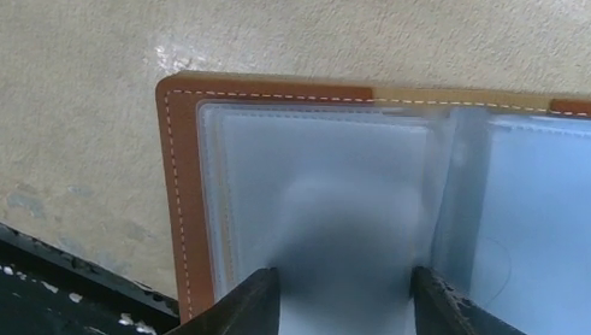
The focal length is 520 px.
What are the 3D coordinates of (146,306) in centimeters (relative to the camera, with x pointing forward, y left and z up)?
(17.5, 4.8, -4.6)

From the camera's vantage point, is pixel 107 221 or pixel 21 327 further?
pixel 21 327

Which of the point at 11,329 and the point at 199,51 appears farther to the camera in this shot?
the point at 11,329

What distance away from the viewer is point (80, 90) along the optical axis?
154 millimetres

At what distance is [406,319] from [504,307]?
0.028 meters

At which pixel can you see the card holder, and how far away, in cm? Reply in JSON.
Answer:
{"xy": [181, 197], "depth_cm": 15.4}

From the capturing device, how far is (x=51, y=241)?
0.577 ft

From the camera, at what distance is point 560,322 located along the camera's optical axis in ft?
0.440

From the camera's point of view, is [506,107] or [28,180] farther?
[28,180]

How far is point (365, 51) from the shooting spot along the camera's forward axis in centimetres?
13.1

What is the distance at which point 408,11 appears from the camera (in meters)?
0.126

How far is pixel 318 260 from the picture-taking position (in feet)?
0.478

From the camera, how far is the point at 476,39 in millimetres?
124

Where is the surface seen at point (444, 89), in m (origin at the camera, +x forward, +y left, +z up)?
(0.129, -0.038, 0.019)

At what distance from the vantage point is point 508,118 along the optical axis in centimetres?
12.4

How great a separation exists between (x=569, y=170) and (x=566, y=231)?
16 millimetres

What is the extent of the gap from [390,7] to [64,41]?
3.48 inches

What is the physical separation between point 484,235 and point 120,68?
0.108 m
